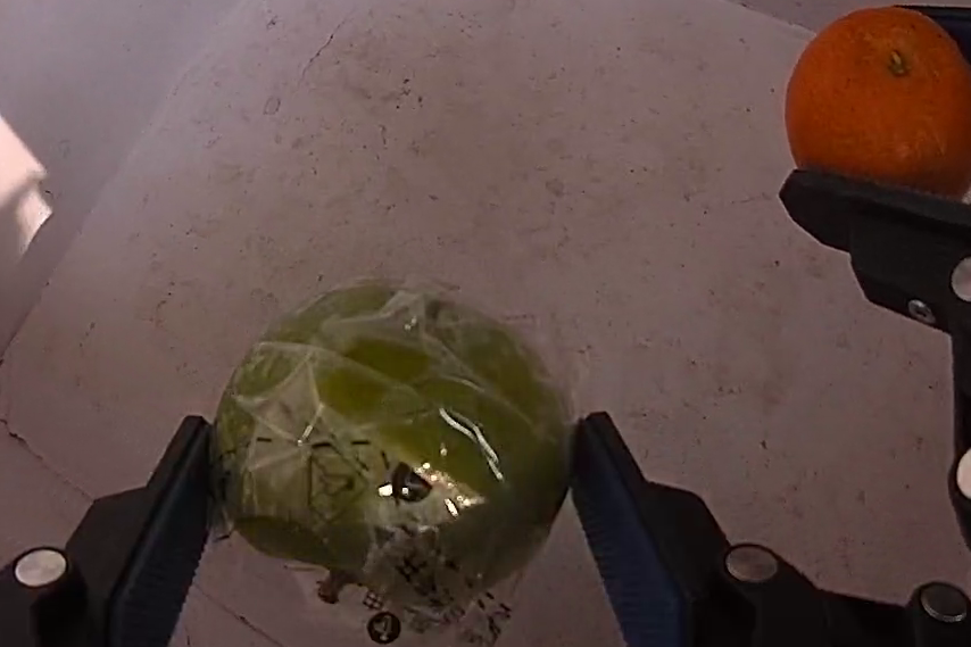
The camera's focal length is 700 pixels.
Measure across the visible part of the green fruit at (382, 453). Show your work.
Physical size: about 5.4 cm
Opposite edges: (230, 379), (547, 534)
Size in pixels = sqrt((547 - 230)^2 + (534 - 379)^2) = 353 px
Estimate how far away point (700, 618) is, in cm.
6.8
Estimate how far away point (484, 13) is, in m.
0.222
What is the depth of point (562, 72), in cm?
20.8
